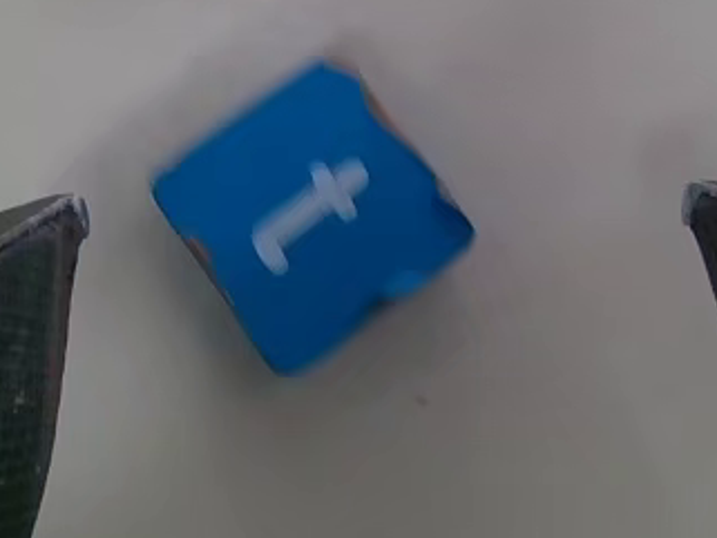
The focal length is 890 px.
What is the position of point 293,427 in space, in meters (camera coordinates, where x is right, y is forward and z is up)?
(-0.008, 0.107, -0.019)

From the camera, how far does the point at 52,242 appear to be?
8.7 cm

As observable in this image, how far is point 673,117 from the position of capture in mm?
116

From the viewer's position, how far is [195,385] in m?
0.108

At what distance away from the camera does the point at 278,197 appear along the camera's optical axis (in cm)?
10.8

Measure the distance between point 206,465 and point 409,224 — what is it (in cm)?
3.7

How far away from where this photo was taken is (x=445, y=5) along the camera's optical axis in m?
0.119

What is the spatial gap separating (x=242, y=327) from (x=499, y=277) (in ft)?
0.106

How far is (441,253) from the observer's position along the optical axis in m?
0.108

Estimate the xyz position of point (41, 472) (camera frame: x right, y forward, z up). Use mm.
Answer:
(-30, 86, -19)

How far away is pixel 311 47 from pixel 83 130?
0.033 metres

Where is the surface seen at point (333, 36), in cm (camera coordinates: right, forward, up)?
(-0.3, 11.8, 3.2)

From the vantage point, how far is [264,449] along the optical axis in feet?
0.349

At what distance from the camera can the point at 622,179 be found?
0.114m

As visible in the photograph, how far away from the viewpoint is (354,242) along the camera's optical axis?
0.107 metres

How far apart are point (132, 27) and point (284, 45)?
2.1 cm

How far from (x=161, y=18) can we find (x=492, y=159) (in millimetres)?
49

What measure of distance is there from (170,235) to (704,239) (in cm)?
6.4
